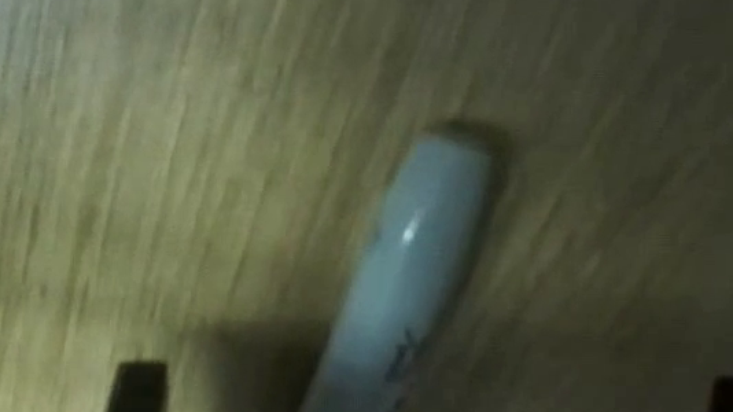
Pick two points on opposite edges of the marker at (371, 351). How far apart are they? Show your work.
Real size ≈ 1.6 cm
Edge pixels: (329, 335), (415, 369)
Apparent size = √((415 − 329)² + (369 − 335)²) = 92 px
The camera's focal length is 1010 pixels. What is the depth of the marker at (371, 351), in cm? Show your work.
Depth = focal length × real size / apparent size = 1010 × 1.6 / 92 = 17.6 cm
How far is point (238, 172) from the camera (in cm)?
15.8
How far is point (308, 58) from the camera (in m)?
0.151
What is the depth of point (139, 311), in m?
0.169
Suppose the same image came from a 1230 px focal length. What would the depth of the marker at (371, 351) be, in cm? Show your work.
Depth = focal length × real size / apparent size = 1230 × 1.6 / 92 = 21.4 cm
